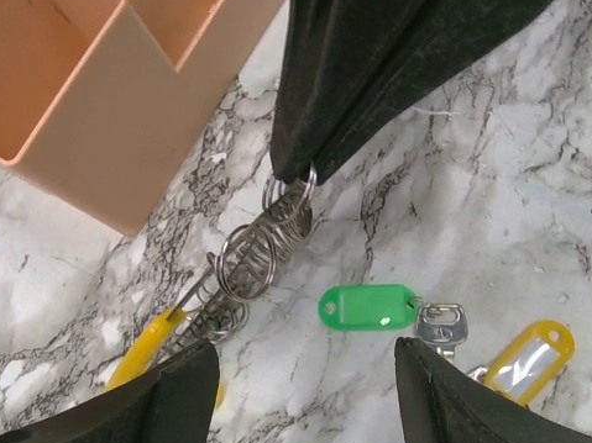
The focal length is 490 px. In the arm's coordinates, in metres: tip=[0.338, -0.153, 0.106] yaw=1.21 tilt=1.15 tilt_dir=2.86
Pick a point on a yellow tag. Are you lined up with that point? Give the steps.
Yellow tag: at (535, 357)
Where the gripper would land if lowered vertically: (344, 376)
Offset right in the image ~ 0.087 m
Offset up in the image ~ 0.006 m
Image right, in the arm's axes = (cos(yaw), sin(yaw)) = (cos(1.21), sin(1.21)) = (0.353, 0.936)
Image up, in the arm's axes = (-sin(yaw), cos(yaw)) = (-0.936, 0.353)
Move = offset right * image right + offset up * image up = 0.087 * (0.353, 0.936) + 0.006 * (-0.936, 0.353) = (0.025, 0.084) m
New position = tip + move = (0.338, -0.153) + (0.025, 0.084) = (0.363, -0.069) m
Distance to move = sqrt(0.025**2 + 0.084**2) = 0.088 m
Lined up (within 0.02 m)? 0.088 >= 0.02, so no
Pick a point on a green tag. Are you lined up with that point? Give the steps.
Green tag: at (362, 306)
Where the gripper would land if lowered vertically: (344, 376)
Offset right in the image ~ 0.010 m
Offset up in the image ~ 0.033 m
Image right, in the arm's axes = (cos(yaw), sin(yaw)) = (cos(1.21), sin(1.21)) = (0.353, 0.936)
Image up, in the arm's axes = (-sin(yaw), cos(yaw)) = (-0.936, 0.353)
Move = offset right * image right + offset up * image up = 0.010 * (0.353, 0.936) + 0.033 * (-0.936, 0.353) = (-0.027, 0.021) m
New position = tip + move = (0.338, -0.153) + (-0.027, 0.021) = (0.311, -0.132) m
Distance to move = sqrt((-0.027)**2 + 0.021**2) = 0.034 m
Lined up (within 0.02 m)? 0.034 >= 0.02, so no
